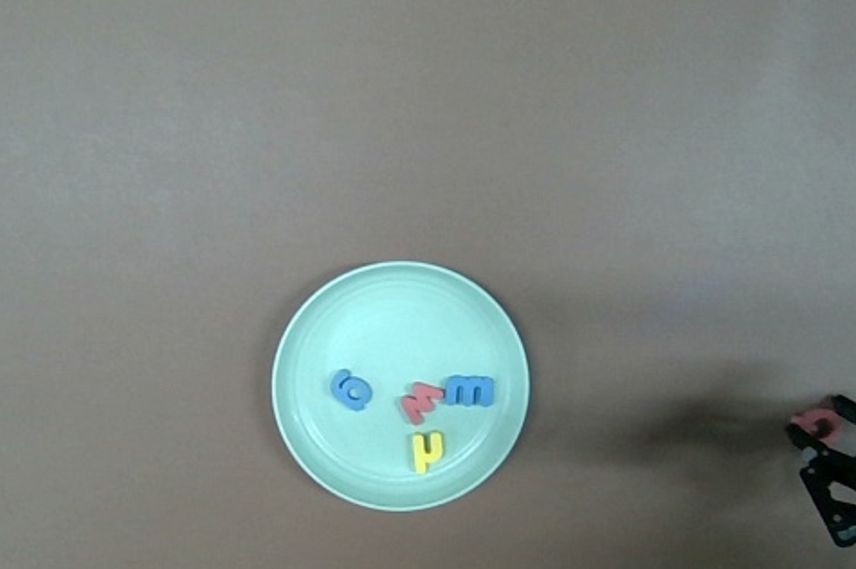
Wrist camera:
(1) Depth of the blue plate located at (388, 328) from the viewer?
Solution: 555 millimeters
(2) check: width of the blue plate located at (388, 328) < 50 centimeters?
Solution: Yes
